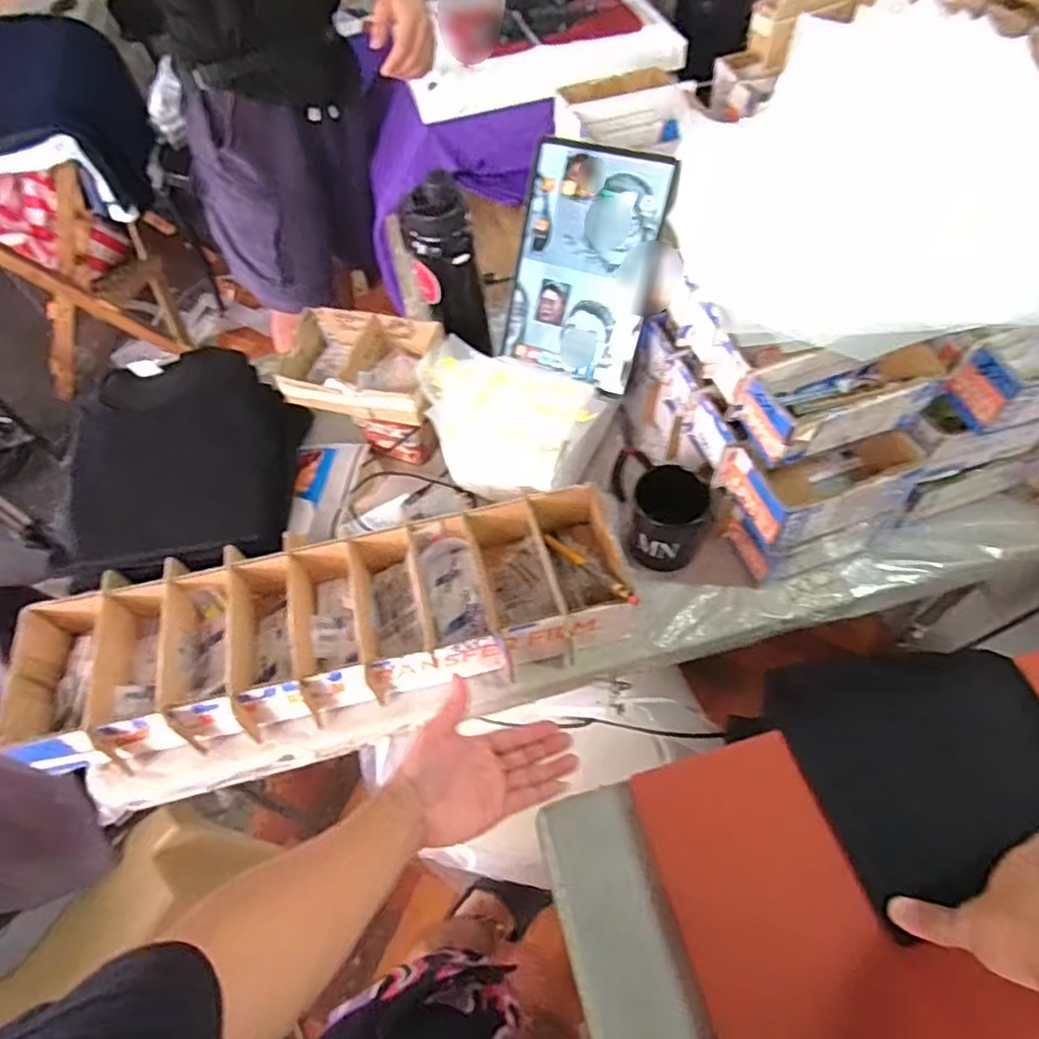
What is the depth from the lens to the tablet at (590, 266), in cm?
72.7
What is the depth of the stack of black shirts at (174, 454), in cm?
78.5
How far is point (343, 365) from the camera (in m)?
0.738
